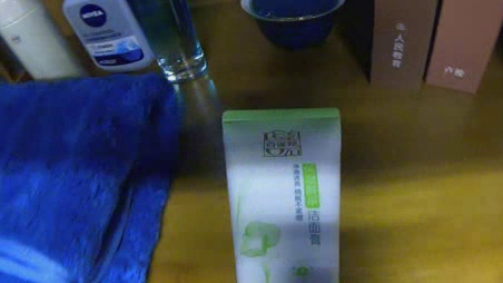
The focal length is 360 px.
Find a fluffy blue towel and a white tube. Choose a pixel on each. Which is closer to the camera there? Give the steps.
Fluffy blue towel: at (40, 166), depth ~ 15.0 cm
White tube: at (282, 142), depth ~ 11.3 cm
Comparison: 11.3 < 15.0
Answer: white tube
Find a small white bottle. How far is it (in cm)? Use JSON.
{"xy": [15, 8], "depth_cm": 18.3}
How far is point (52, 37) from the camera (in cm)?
22.7
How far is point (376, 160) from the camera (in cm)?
20.8
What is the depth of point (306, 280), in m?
0.115
